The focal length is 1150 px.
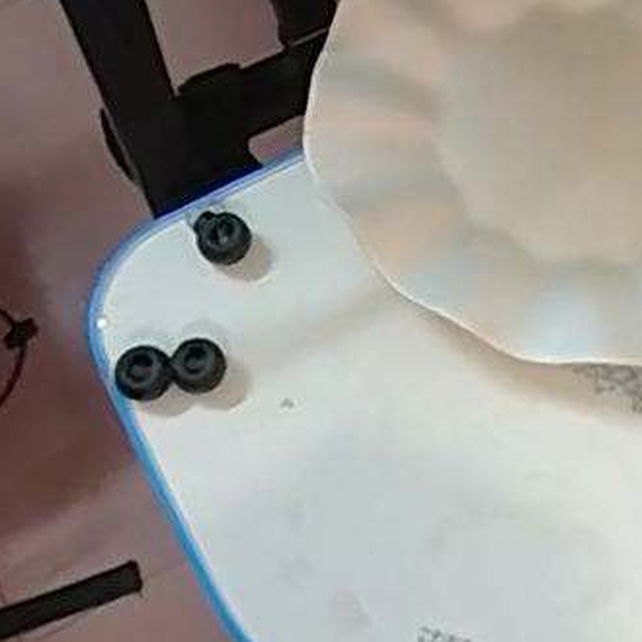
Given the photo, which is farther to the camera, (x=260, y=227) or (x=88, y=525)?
(x=88, y=525)

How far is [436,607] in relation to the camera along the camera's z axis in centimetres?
35.9

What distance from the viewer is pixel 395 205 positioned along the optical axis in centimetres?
38.6

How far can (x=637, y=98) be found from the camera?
0.41 meters

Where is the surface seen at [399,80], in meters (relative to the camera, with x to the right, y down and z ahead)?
(0.028, -0.087, 0.414)

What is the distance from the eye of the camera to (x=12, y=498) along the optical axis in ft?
3.66

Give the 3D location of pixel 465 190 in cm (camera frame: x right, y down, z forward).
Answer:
(5.1, -4.6, 40.3)

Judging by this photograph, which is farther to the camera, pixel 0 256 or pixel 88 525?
pixel 0 256

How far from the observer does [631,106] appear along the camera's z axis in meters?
0.41

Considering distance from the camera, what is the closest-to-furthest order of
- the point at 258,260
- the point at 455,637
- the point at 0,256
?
the point at 455,637 < the point at 258,260 < the point at 0,256

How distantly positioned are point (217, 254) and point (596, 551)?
15.8 cm

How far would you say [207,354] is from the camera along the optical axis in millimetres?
380

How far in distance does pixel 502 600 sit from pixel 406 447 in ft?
0.18

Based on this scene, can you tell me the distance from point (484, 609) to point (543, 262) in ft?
0.38

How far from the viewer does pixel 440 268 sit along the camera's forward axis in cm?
37.7

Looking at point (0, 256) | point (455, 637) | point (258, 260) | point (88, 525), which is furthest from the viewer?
point (0, 256)

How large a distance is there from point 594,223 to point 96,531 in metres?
0.74

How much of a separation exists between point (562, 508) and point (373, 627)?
7.0 centimetres

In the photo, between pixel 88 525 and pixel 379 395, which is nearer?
pixel 379 395

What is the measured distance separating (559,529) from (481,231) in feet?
0.34

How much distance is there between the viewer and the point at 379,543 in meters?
0.37

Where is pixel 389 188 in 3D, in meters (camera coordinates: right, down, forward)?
(0.023, -0.045, 0.389)

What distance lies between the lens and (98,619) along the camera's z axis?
1014mm
